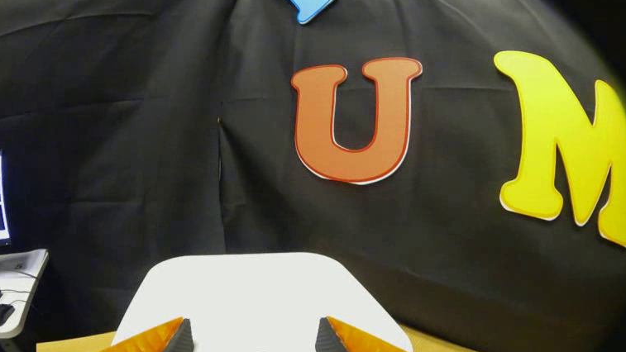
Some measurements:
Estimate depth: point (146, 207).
Its depth is about 26.5 in.
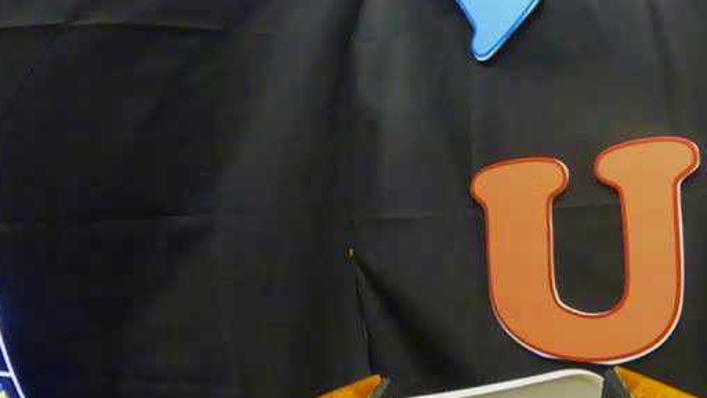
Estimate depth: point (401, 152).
Its depth is about 28.0 in.
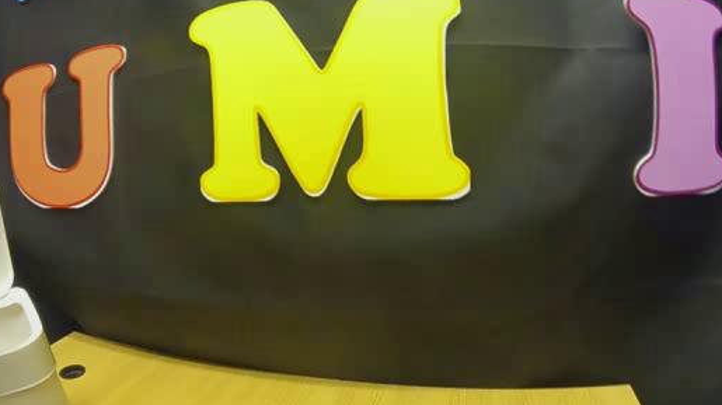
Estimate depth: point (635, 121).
Its depth is about 19.3 in.
